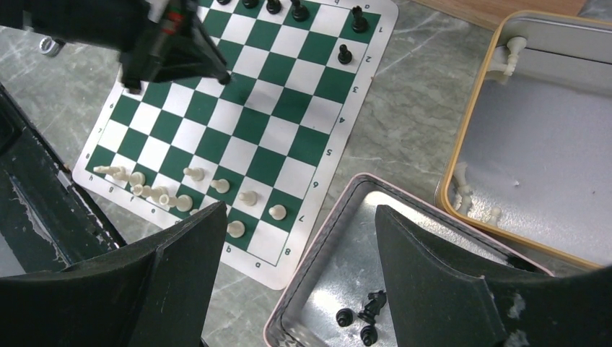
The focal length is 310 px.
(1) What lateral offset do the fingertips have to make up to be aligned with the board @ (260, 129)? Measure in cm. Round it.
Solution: Left 5 cm.
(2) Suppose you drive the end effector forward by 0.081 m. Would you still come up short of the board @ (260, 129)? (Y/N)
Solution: Y.
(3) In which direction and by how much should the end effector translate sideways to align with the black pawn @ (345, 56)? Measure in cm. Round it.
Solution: Right 4 cm.
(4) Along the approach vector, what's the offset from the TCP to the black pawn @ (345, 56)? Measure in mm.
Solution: About 232 mm.
